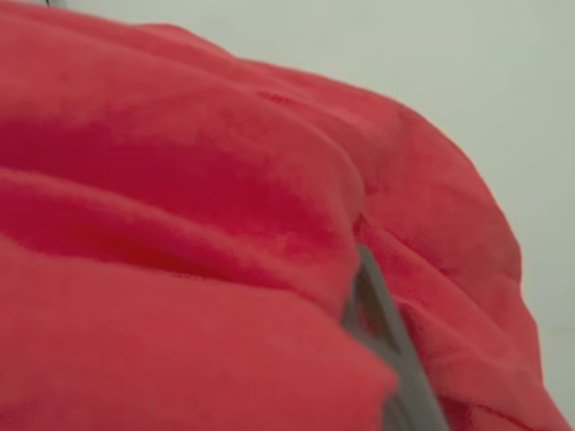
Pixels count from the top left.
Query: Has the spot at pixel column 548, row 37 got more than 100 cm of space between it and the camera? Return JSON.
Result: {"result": false}
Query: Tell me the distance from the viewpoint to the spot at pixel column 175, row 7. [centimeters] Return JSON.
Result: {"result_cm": 71.3}
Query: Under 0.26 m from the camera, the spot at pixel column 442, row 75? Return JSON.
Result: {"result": false}
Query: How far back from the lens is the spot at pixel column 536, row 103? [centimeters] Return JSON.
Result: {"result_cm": 51.8}
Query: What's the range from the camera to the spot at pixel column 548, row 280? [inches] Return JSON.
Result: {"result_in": 22.6}
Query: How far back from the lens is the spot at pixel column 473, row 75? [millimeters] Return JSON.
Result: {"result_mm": 542}
